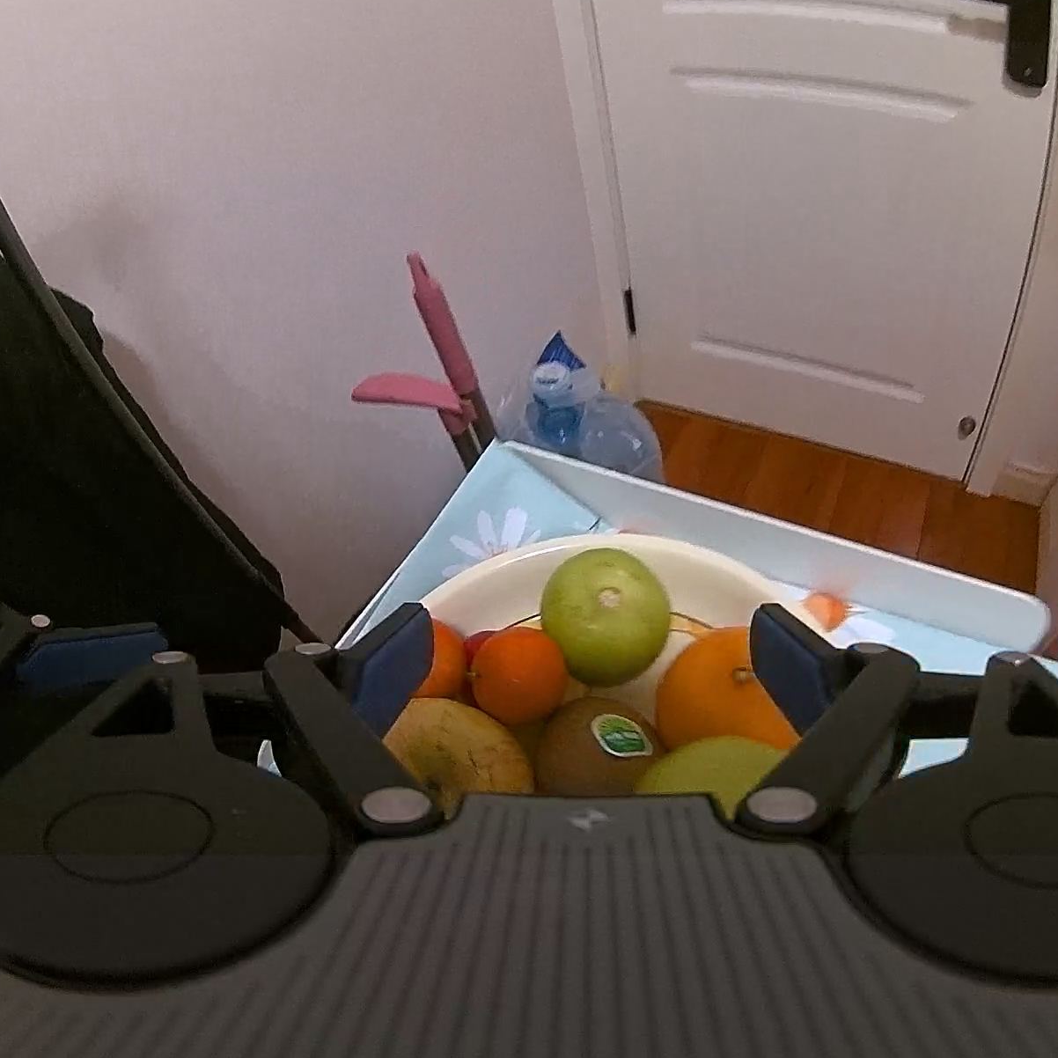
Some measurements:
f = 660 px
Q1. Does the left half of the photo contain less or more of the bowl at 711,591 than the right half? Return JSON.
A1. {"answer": "less"}

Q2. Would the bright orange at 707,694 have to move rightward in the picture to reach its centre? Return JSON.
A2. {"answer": "no"}

